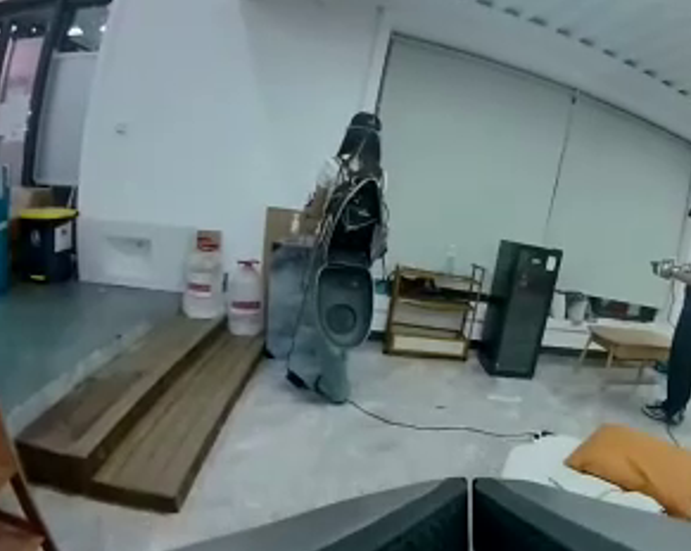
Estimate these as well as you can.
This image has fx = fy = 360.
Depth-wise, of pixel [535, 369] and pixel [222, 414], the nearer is pixel [222, 414].
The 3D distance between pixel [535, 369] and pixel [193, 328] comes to 2.52 metres.
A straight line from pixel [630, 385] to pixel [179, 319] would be 3.69 metres long.
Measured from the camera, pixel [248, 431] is 1.75 metres away.
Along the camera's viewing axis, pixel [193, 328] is 2.46 metres out.
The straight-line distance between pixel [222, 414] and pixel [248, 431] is 0.15 metres.
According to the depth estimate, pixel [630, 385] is 2.38 metres from the camera.
